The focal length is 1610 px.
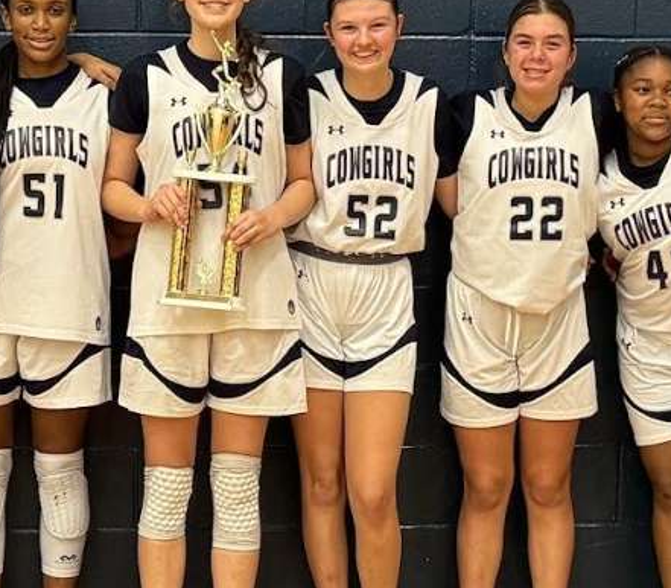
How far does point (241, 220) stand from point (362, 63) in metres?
0.49

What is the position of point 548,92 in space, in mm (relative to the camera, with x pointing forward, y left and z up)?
(3733, -490, 464)

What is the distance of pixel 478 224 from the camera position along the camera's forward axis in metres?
3.73

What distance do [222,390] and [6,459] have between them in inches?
22.1

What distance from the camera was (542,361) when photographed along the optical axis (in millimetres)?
3754

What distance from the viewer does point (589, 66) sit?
3970 millimetres

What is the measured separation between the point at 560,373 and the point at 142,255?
3.32 ft

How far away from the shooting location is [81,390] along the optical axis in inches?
143

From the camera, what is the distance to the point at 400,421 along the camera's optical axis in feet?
12.1

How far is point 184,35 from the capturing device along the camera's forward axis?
3.85 m

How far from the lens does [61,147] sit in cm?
361

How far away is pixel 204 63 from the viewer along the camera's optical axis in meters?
3.57

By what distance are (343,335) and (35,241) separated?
727 mm

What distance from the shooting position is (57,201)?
3.59m

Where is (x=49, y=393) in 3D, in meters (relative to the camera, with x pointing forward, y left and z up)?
(3.62, 0.65, -0.23)

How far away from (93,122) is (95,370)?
0.56 metres

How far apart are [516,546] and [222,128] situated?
1357 millimetres

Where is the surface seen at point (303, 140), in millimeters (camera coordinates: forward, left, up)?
(3605, 72, 342)
